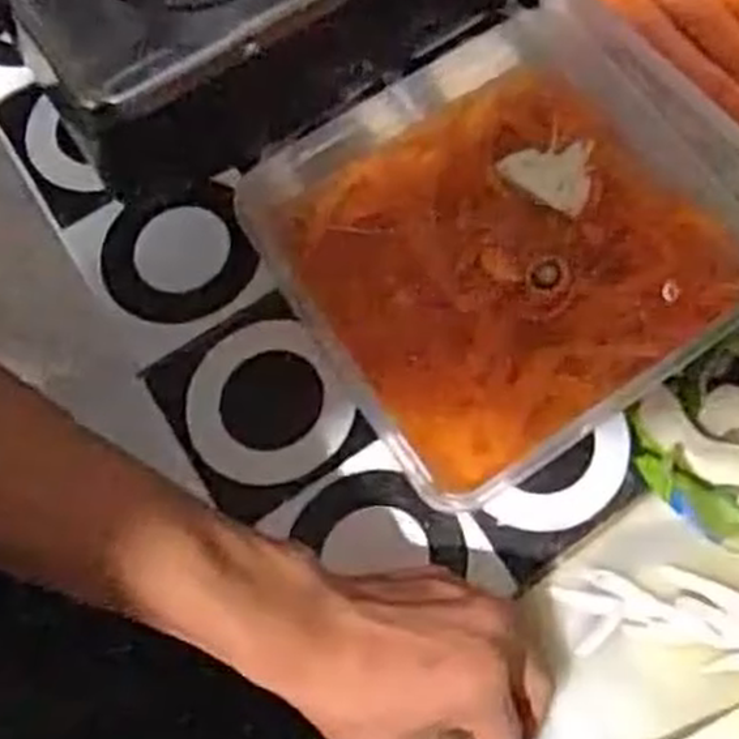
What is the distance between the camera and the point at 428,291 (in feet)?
1.628

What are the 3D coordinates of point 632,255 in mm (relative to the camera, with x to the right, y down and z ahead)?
(130, -56, 475)

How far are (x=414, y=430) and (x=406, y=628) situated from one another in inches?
3.83

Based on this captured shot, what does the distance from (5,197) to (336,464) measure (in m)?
1.246

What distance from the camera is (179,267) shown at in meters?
0.556

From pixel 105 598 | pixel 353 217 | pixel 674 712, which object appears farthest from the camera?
pixel 353 217

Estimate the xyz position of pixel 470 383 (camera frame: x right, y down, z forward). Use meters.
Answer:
(0.049, 0.006, 0.474)

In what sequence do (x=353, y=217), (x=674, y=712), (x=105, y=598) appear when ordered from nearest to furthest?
(x=105, y=598)
(x=674, y=712)
(x=353, y=217)

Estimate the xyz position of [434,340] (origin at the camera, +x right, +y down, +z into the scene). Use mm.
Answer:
(32, -15, 487)

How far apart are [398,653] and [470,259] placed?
19.3 centimetres

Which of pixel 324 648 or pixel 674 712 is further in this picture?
pixel 674 712

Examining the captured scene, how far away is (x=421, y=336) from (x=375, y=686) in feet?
0.547

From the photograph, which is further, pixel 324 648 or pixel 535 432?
pixel 535 432

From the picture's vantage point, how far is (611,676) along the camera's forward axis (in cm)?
45.6

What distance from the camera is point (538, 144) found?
0.499 m

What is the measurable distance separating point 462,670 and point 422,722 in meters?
0.025

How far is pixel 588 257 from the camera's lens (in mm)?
480

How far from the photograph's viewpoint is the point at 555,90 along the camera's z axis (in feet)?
1.659

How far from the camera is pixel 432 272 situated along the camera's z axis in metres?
0.500

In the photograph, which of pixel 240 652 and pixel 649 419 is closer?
pixel 240 652

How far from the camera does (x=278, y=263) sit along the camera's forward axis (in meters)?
0.516

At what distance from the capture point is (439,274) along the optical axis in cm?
49.9

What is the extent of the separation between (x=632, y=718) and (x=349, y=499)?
166 millimetres
